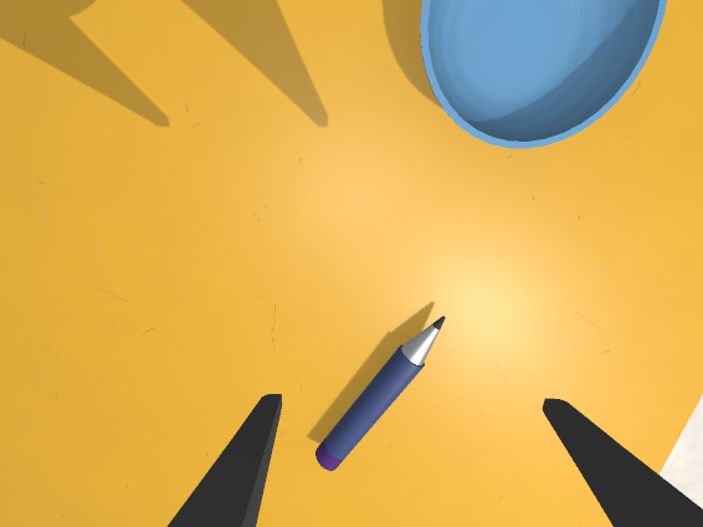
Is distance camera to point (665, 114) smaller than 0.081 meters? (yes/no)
no
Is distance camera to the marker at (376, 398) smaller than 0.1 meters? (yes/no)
no
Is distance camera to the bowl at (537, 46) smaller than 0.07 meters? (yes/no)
no
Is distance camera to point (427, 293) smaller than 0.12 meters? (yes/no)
no
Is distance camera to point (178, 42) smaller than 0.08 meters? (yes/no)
no
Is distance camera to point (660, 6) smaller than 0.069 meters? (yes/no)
no
